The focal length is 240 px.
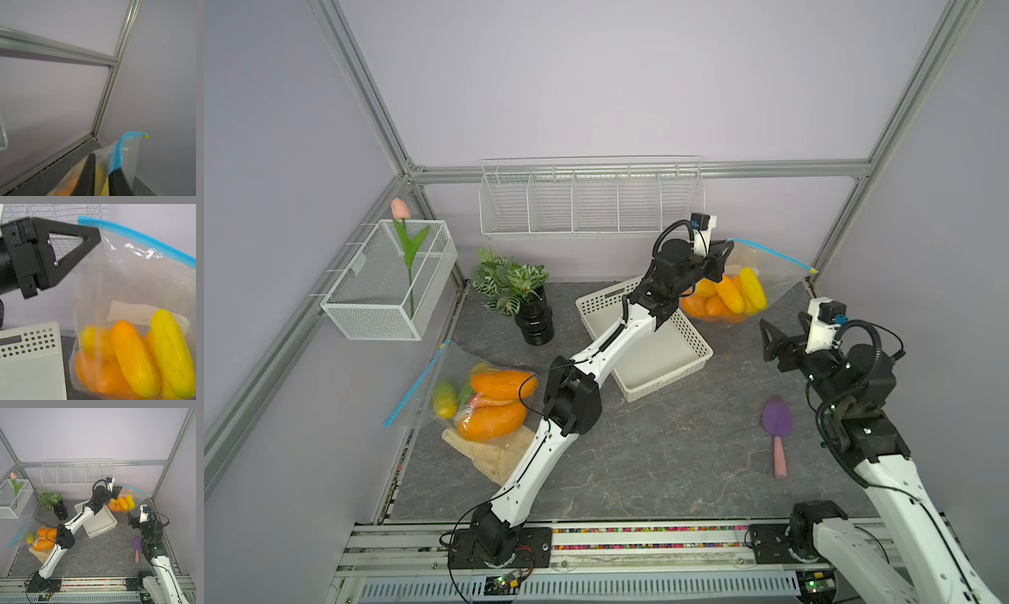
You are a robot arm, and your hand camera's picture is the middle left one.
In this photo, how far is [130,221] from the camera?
1.578 feet

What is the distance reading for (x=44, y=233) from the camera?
0.641 feet

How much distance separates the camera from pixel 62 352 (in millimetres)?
595

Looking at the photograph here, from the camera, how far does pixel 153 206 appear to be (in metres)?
0.46

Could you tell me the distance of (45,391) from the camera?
0.51 meters

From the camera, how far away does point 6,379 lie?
542mm

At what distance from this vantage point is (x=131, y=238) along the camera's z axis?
9.11 inches

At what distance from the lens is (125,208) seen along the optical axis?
47.3 cm
